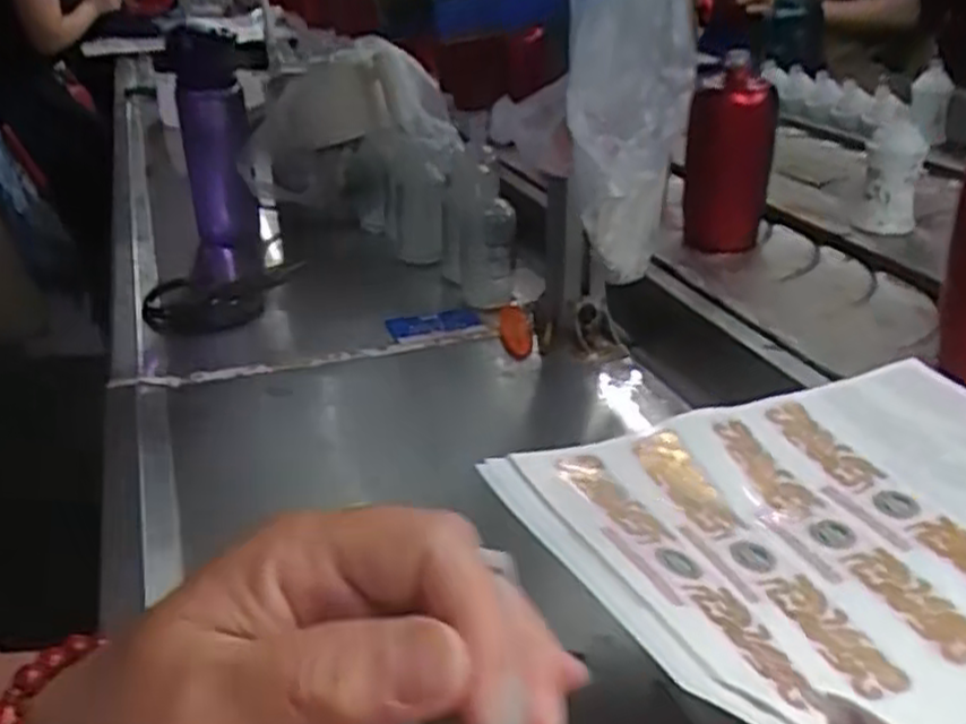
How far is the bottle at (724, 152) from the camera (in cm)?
86.6
